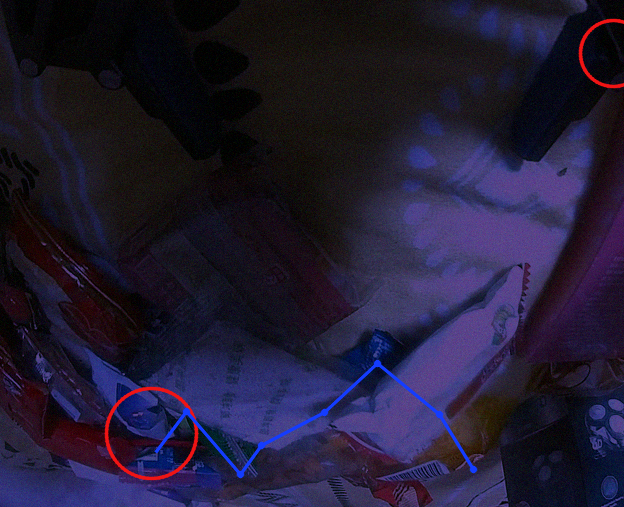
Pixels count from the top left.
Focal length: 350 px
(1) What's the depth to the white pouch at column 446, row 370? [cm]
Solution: The depth is 13.2 cm.
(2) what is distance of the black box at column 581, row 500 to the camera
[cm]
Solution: Depth: 12.0 cm.
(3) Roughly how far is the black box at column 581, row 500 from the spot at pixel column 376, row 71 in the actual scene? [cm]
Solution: Around 24.8 cm, point to point.
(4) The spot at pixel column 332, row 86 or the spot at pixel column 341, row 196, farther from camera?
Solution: The spot at pixel column 341, row 196, I'd say.
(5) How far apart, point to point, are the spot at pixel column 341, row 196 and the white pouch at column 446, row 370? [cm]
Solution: Approximately 8.6 cm.
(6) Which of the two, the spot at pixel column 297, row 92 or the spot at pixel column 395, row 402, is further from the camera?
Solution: Probably the spot at pixel column 395, row 402.
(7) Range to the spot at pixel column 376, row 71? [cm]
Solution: It's 8.0 cm away.
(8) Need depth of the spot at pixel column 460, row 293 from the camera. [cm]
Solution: Around 12.9 cm.
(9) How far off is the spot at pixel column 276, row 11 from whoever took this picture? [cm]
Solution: Roughly 7.3 cm.
